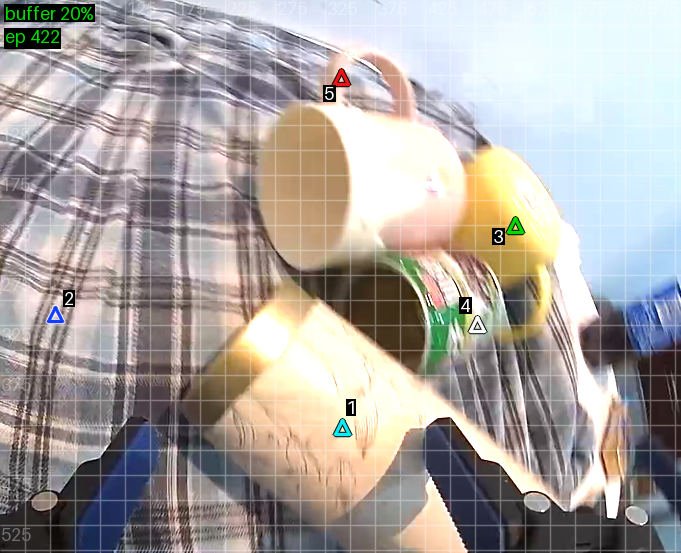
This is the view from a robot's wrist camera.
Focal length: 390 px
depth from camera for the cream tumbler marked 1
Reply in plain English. Approximately 11.3cm.
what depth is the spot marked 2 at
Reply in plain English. Roughly 13.3cm from the viewpoint.
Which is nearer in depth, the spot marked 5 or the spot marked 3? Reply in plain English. It's the spot marked 5.
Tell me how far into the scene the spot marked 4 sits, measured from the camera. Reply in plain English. Looks like 18.4cm.
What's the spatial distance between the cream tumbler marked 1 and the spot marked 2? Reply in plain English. My estimate is 12.9cm.
